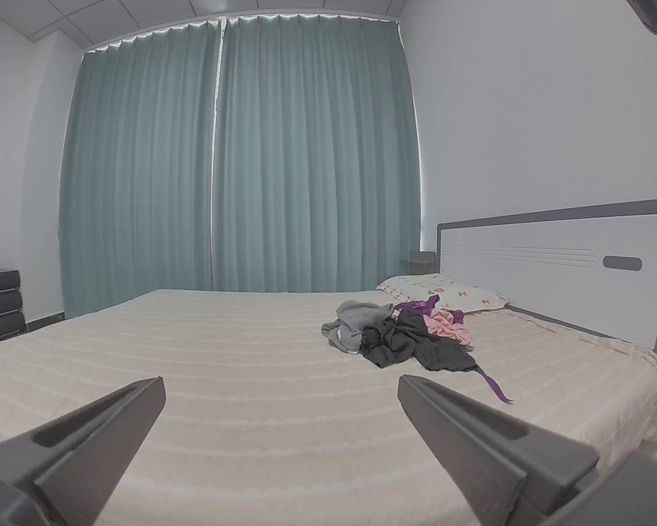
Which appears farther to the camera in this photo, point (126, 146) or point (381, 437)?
point (126, 146)

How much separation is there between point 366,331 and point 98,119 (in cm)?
284.3

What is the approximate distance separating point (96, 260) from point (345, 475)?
8.301 feet

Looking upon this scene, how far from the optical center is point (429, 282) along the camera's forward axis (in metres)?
1.431

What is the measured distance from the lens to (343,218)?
79.16 inches

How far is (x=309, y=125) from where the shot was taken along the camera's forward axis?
190.4cm

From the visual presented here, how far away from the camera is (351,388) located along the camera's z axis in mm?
536

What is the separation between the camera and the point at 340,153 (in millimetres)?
1962

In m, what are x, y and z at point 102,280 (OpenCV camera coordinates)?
(-1.999, 0.169, 1.720)

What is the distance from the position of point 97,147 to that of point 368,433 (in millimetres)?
2812

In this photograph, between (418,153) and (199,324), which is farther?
(418,153)

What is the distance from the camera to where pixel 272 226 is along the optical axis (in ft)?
6.328

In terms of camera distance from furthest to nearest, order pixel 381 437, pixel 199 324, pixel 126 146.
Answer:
pixel 126 146 → pixel 199 324 → pixel 381 437

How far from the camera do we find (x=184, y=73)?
5.528 feet

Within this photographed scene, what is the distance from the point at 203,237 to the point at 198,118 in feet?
3.335

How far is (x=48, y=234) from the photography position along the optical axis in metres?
1.466

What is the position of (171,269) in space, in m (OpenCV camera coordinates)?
(-1.267, 0.059, 1.822)

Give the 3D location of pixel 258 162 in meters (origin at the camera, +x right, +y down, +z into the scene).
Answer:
(-0.532, -0.792, 1.867)

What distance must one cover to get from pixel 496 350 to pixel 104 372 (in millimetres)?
1083

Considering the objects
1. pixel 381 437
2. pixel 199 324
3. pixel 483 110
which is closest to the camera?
pixel 381 437

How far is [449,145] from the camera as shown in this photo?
1610 mm

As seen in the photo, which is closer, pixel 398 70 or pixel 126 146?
pixel 126 146

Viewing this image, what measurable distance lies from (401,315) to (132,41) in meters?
3.302
